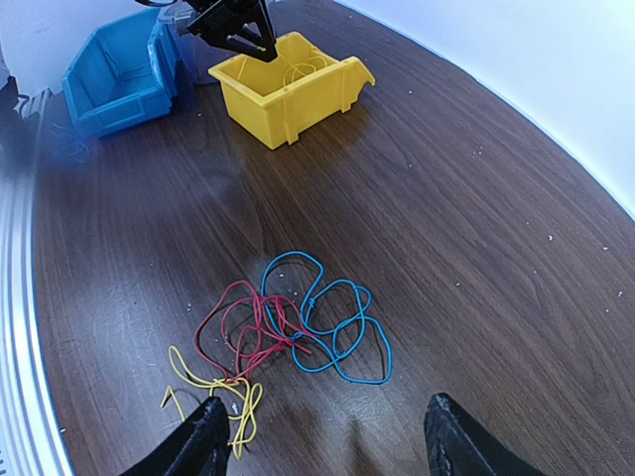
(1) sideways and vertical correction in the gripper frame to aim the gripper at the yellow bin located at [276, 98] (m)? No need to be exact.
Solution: Left: 0.05 meters, then up: 0.09 meters
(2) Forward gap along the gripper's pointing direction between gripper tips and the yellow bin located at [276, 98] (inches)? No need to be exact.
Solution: Around 11 inches
